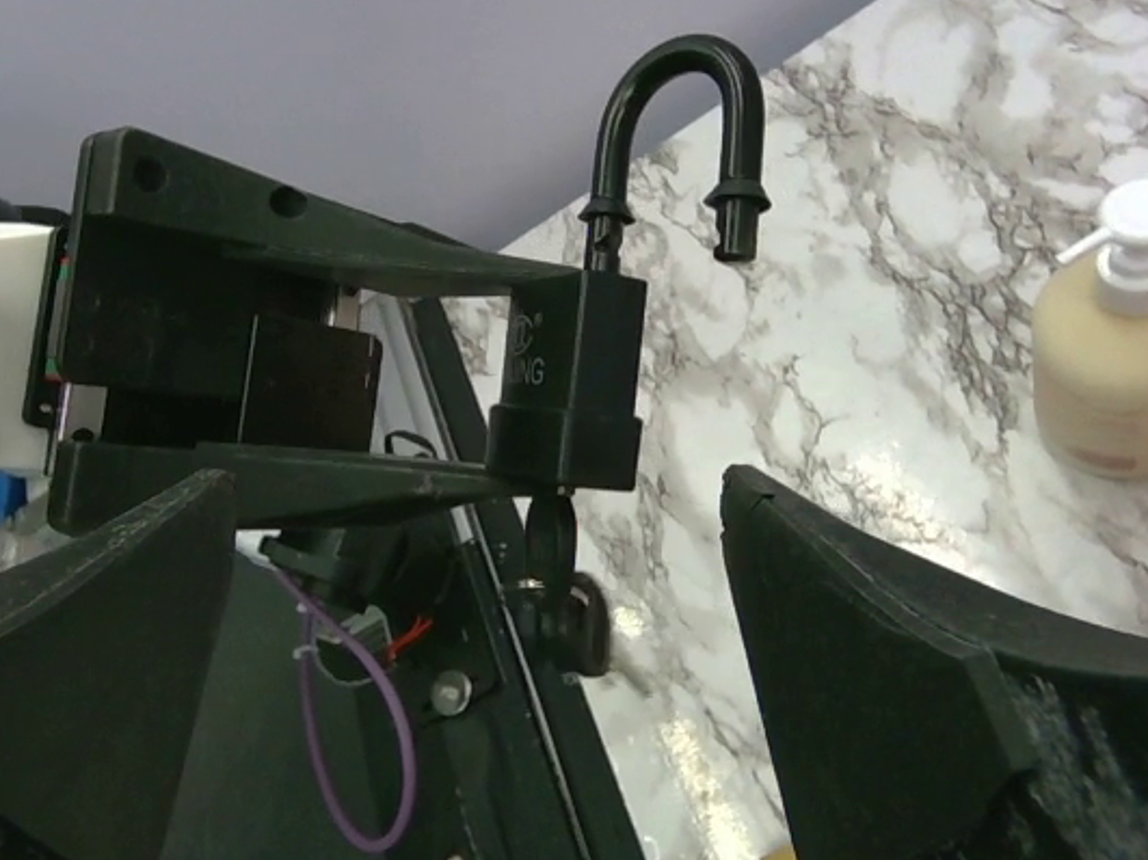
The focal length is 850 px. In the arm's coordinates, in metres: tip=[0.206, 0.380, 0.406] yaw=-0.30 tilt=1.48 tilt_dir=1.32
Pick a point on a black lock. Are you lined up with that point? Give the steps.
Black lock: pixel (565, 428)
Where the gripper would land, going straight down: (854, 778)
Gap right in the image: about 0.004 m
Gap up in the image: about 0.024 m
Image right, in the arm's axes = (cos(yaw), sin(yaw)) = (cos(-0.30), sin(-0.30)) = (0.955, -0.296)
Image up, in the arm's axes = (-sin(yaw), cos(yaw)) = (0.296, 0.955)
Move = gap right * image right + gap up * image up = 0.004 * (0.955, -0.296) + 0.024 * (0.296, 0.955) = (0.011, 0.022) m
Target = tip + move = (0.206, 0.380) + (0.011, 0.022) = (0.217, 0.402) m
Distance to move = sqrt(0.011^2 + 0.022^2) = 0.025 m
Lined up (within 0.02 m)? 0.025 >= 0.02, so no
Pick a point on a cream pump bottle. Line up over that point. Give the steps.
Cream pump bottle: pixel (1118, 310)
Where the gripper would land, going straight down: (854, 778)
Gap right in the image: about 0.164 m
Gap up in the image: about 0.148 m
Image right, in the arm's axes = (cos(yaw), sin(yaw)) = (cos(-0.30), sin(-0.30)) = (0.955, -0.296)
Image up, in the arm's axes = (-sin(yaw), cos(yaw)) = (0.296, 0.955)
Move = gap right * image right + gap up * image up = 0.164 * (0.955, -0.296) + 0.148 * (0.296, 0.955) = (0.200, 0.093) m
Target = tip + move = (0.206, 0.380) + (0.200, 0.093) = (0.406, 0.473) m
Distance to move = sqrt(0.200^2 + 0.093^2) = 0.221 m
Already lined up (within 0.02 m)? 0.221 >= 0.02, so no
